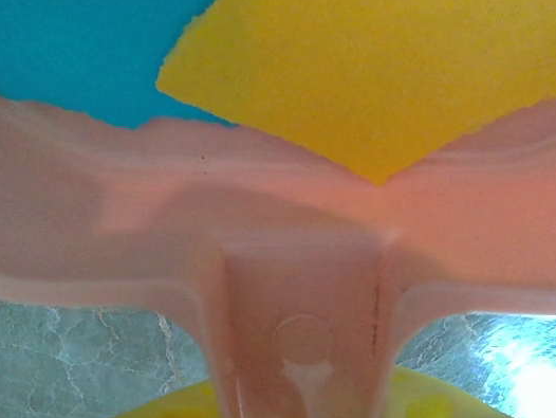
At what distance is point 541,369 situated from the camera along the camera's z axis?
0.464 ft

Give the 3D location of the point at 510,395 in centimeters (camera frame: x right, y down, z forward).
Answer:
(8.9, 7.1, 15.2)

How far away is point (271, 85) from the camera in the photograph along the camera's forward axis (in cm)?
6.8

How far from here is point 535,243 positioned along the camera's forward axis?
0.185ft

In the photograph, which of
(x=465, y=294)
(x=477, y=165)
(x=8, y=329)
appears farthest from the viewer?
(x=8, y=329)

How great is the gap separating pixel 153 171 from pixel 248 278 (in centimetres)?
2.8

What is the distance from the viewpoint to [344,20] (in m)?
0.064

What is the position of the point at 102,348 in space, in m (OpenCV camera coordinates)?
(-0.059, 0.047, 0.140)

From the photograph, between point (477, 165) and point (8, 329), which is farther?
point (8, 329)

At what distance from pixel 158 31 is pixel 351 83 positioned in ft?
0.104

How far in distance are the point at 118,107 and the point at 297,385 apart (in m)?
0.056

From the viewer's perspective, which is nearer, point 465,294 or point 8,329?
point 465,294

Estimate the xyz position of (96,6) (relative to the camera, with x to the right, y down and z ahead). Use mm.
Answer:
(-28, -31, 67)

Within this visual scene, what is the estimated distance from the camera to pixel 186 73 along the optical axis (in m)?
0.070

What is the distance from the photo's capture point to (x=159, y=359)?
14.2 centimetres

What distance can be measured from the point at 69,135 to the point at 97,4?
0.075ft

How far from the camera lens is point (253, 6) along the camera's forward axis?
0.065 m

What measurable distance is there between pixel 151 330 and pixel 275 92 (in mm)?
95

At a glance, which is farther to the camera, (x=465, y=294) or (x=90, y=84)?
(x=90, y=84)

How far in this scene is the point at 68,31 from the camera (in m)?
0.069

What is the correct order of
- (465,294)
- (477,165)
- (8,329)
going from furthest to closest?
(8,329), (477,165), (465,294)

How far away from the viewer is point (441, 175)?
71 millimetres
